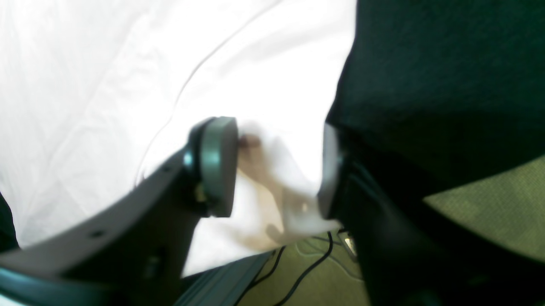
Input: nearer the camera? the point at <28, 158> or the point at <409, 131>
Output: The point at <409, 131>
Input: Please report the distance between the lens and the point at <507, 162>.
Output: About 83 mm
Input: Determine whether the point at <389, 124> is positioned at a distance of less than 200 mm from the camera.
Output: Yes
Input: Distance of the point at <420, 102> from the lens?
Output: About 90 mm
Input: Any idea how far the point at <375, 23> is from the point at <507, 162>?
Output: About 71 mm
